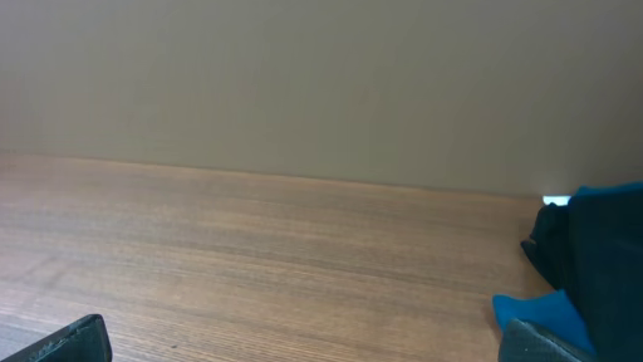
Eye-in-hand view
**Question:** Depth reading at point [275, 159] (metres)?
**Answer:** 0.66

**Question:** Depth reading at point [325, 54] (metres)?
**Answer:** 0.57

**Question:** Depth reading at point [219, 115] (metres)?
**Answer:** 0.65

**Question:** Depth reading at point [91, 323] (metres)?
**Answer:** 0.08

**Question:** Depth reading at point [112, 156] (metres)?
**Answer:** 0.73

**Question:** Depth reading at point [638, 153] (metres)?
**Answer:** 0.53

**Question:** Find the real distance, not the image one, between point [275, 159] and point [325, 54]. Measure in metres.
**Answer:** 0.18

